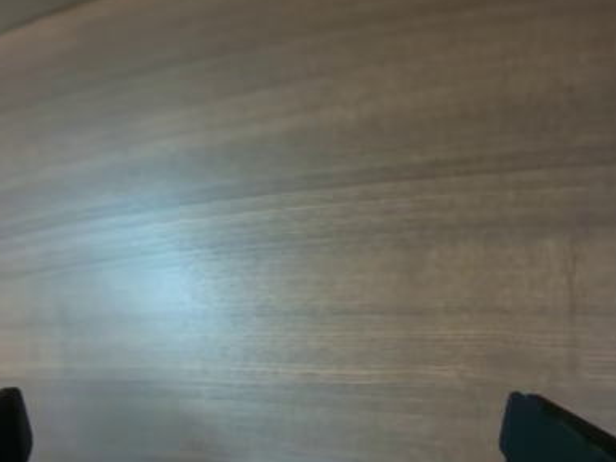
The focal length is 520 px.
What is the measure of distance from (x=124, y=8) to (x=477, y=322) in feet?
1.429

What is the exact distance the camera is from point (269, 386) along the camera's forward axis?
417 mm

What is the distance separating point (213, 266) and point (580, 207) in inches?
11.06

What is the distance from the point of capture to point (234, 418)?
0.424m

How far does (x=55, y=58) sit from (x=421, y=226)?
1.362 ft

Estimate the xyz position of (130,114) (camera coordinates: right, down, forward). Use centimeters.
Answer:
(-17.1, -11.2, 48.7)

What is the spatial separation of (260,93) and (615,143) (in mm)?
268

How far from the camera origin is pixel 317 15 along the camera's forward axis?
433mm

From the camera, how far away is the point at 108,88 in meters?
0.499

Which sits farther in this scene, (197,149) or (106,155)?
(106,155)

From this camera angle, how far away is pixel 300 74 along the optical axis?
43.4 cm

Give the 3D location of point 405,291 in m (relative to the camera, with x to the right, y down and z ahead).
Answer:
(0.071, 0.045, 0.390)

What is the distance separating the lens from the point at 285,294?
1.379 feet

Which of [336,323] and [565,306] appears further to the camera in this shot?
[336,323]

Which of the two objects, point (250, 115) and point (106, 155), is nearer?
point (250, 115)

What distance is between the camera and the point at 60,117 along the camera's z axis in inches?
20.36

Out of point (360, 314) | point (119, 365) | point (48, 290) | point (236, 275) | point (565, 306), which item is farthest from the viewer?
point (48, 290)

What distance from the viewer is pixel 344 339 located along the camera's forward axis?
1.317ft

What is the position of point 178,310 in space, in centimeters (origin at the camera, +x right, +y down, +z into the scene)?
(-11.4, 7.0, 45.0)

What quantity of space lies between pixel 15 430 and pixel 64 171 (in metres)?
0.474

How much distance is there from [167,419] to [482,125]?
0.351 meters

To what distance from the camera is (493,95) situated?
0.383 metres

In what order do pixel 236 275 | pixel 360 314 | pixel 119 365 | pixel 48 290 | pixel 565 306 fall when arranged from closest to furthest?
pixel 565 306
pixel 360 314
pixel 236 275
pixel 119 365
pixel 48 290
